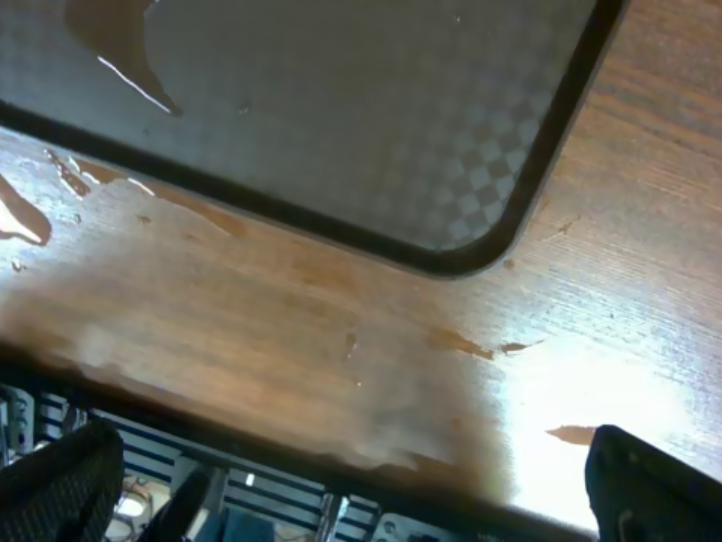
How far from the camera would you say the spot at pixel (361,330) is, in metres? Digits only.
0.366
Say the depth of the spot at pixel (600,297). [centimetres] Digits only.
33.4
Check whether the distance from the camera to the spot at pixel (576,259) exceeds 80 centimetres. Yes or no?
no
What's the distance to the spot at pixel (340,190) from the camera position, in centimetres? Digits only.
33.1
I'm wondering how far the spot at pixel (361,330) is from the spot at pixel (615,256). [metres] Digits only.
0.181
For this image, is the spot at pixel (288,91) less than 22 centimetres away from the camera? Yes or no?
no
